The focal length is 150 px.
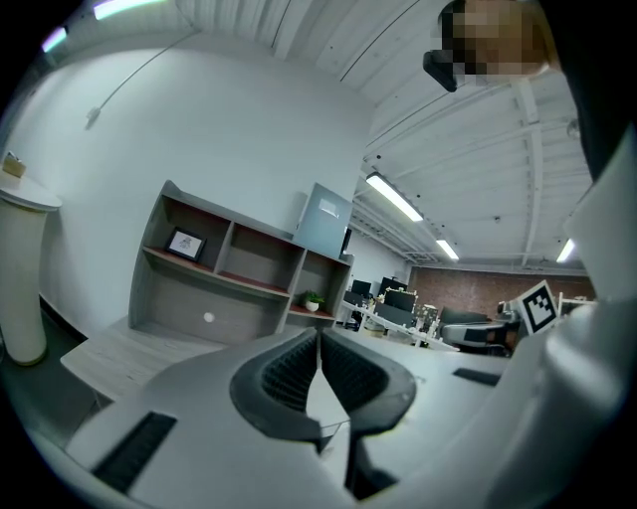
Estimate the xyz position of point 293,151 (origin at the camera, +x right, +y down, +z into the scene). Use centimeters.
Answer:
(-14.0, -58.2, 74.9)

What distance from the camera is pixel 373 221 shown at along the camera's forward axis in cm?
372.3

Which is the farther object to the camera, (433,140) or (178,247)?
(433,140)

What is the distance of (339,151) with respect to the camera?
886 mm

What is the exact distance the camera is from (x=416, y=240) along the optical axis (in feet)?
12.195

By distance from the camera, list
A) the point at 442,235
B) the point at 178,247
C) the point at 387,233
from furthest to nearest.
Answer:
the point at 387,233, the point at 442,235, the point at 178,247

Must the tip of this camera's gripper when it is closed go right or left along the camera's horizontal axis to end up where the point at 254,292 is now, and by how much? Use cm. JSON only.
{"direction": "left", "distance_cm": 30.3}

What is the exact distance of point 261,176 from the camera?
67.9 centimetres

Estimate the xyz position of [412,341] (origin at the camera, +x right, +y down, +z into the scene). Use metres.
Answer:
(1.556, 1.446, 2.025)

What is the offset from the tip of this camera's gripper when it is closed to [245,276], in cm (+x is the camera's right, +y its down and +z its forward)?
(-34.0, 5.2, 53.4)

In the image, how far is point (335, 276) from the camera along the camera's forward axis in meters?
0.808

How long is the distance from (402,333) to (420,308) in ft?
1.841

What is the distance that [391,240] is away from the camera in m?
4.237

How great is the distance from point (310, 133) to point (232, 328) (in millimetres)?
1185

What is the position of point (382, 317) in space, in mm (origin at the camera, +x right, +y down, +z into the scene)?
(1192, 1177, 2518)

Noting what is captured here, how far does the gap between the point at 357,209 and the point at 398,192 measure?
56.05 inches

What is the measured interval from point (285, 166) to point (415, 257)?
5.221 meters

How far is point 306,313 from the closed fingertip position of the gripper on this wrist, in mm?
572

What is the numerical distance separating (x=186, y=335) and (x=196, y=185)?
69.8 cm

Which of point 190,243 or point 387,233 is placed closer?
point 190,243

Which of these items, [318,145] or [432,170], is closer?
[318,145]

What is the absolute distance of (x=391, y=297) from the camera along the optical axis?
8.427 ft

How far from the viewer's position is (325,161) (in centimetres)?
84.0

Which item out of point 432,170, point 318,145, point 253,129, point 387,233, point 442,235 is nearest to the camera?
point 253,129

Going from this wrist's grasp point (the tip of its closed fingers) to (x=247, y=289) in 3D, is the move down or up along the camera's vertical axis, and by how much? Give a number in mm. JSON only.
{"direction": "down", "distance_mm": 111}

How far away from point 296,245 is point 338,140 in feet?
2.713

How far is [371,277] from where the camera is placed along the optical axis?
4.418m
